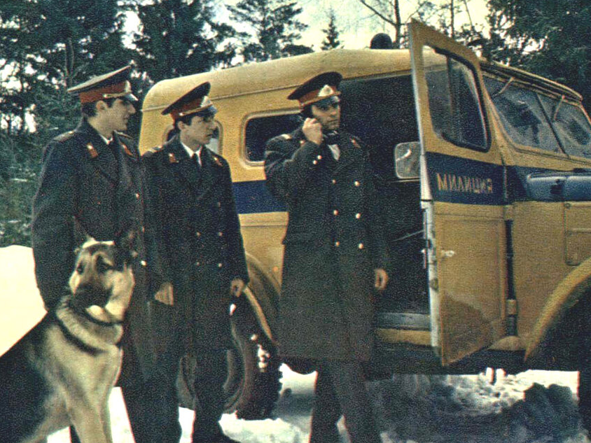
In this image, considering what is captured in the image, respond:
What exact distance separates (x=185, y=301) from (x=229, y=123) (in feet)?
4.82

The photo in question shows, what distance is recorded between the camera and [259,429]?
13.4 feet

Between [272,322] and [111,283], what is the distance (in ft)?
4.76

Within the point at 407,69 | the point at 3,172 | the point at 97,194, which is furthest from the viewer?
the point at 407,69

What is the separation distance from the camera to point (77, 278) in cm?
281

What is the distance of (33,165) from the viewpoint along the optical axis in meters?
3.50

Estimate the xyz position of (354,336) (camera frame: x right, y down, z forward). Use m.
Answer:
(0.31, 0.60, 3.58)

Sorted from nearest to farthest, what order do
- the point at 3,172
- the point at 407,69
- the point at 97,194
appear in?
the point at 97,194 < the point at 3,172 < the point at 407,69

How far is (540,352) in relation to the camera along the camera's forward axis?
3565 millimetres

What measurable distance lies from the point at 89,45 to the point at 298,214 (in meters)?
1.50

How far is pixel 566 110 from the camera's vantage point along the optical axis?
499 centimetres

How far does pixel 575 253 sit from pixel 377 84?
5.20 feet

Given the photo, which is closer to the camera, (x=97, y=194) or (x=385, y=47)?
(x=97, y=194)

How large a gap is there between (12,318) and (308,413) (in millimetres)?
2039

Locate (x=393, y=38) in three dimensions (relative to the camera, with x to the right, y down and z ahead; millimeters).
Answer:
(681, -1269, 4792)

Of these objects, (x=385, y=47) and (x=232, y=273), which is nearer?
(x=232, y=273)

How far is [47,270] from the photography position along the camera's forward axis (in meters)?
2.76

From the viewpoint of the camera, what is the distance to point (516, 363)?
3.75 m

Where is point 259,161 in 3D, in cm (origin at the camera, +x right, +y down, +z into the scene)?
(-24, -40, 453)

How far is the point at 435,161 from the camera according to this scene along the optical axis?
3.41 m

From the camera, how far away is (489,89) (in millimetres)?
4275

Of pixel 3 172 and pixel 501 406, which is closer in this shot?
pixel 3 172

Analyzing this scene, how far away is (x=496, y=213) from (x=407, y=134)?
1.05 m
